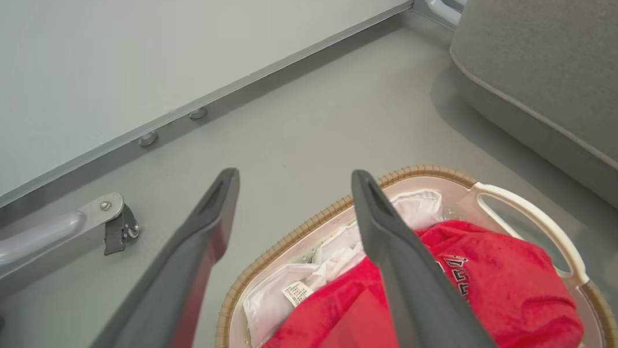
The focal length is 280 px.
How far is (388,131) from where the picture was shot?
1.712ft

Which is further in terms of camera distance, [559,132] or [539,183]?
[539,183]

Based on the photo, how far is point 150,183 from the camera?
489mm

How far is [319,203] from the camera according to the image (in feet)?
1.48

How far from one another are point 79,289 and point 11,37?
352 millimetres

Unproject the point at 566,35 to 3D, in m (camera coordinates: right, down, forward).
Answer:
(0.280, -0.150, 0.305)

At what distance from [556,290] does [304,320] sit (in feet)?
0.66

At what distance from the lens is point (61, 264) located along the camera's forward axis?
416 millimetres

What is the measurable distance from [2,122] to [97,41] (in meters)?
0.17

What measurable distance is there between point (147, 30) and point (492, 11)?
0.46 metres

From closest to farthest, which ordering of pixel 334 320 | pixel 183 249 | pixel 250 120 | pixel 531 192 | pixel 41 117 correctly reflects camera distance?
pixel 183 249 < pixel 334 320 < pixel 41 117 < pixel 531 192 < pixel 250 120

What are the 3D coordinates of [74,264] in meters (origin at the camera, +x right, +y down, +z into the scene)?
(-0.370, 0.144, 0.417)

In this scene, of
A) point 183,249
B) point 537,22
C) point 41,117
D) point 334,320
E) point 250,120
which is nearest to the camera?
point 183,249

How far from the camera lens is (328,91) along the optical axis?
23.12 inches

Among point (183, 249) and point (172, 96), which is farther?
point (172, 96)

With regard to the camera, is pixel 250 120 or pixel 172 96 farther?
pixel 250 120

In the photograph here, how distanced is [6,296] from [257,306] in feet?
1.48

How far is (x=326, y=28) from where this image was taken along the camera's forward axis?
54.5cm

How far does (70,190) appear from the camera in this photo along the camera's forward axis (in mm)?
491

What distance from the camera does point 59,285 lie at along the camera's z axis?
1.310 feet

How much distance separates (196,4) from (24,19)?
0.21 metres

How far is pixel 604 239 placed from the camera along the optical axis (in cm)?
40.1

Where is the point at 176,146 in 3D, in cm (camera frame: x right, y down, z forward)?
(-25.9, -5.5, 53.5)
